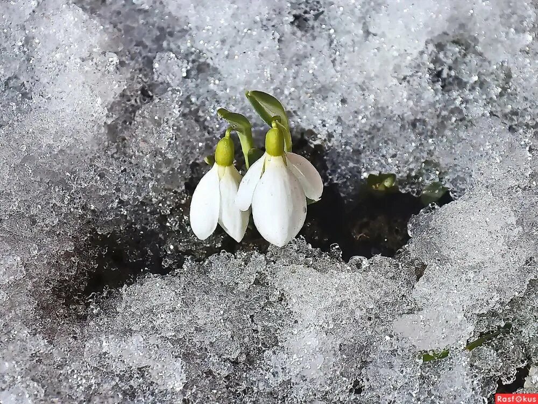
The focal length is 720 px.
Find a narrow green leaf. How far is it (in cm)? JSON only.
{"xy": [270, 112], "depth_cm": 19.3}
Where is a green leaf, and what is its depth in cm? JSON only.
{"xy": [469, 345], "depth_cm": 20.9}
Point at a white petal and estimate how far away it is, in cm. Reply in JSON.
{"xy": [278, 204], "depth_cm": 17.4}
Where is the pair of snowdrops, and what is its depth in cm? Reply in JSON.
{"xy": [255, 193], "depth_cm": 17.6}
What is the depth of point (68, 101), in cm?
21.6
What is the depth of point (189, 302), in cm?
21.2
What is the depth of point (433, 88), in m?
0.216
